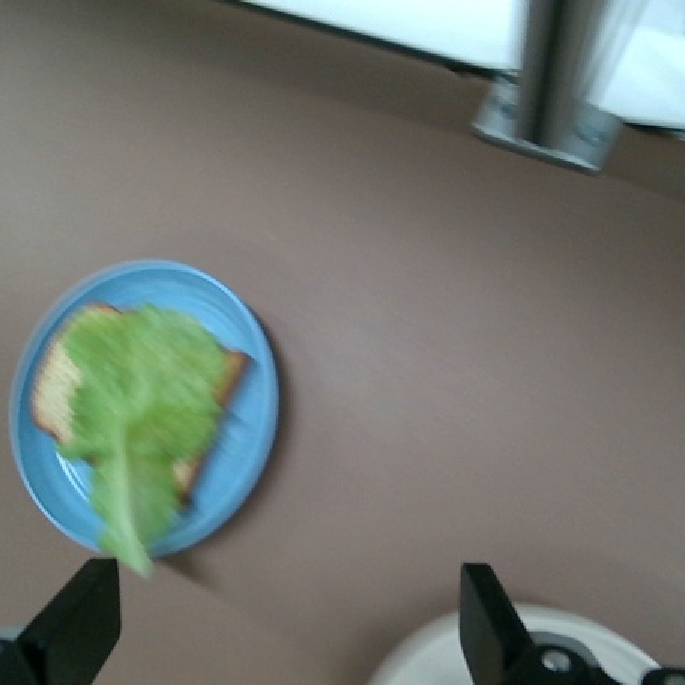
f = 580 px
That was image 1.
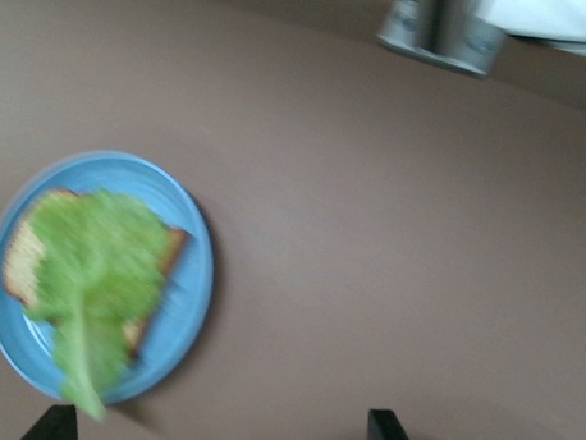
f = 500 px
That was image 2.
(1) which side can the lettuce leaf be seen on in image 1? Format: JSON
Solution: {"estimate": "left"}
